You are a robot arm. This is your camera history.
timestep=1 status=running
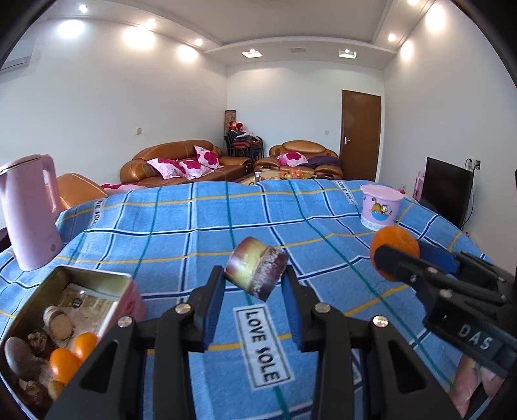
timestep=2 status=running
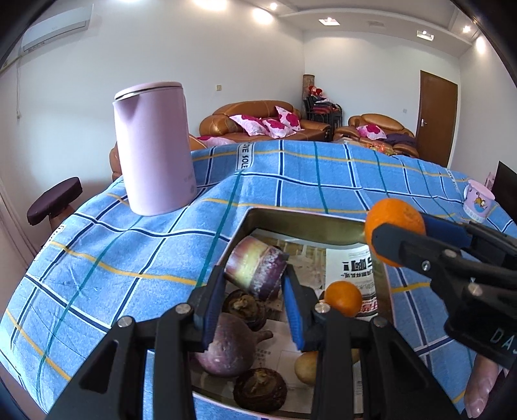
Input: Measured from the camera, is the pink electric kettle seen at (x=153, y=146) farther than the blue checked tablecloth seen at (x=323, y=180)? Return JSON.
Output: {"estimate": false}
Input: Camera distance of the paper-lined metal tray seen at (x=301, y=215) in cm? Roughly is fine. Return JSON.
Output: {"estimate_cm": 22}
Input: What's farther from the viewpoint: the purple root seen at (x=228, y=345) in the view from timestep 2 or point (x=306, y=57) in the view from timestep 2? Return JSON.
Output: {"estimate": "point (x=306, y=57) in the view from timestep 2"}
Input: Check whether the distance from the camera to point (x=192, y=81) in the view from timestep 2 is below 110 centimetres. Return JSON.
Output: {"estimate": false}
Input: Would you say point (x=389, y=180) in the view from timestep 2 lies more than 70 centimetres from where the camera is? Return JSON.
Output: {"estimate": false}
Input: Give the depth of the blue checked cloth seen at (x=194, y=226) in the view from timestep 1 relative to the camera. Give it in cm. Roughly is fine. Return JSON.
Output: {"estimate_cm": 36}
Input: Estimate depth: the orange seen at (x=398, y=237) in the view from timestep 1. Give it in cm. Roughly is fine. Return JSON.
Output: {"estimate_cm": 12}
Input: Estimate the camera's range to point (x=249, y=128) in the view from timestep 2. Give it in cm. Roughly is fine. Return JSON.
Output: {"estimate_cm": 210}
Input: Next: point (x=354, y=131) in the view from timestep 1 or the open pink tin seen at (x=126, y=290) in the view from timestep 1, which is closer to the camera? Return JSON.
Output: {"estimate": "open pink tin seen at (x=126, y=290) in the view from timestep 1"}
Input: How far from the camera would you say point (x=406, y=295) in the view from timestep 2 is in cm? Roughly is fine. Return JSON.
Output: {"estimate_cm": 16}
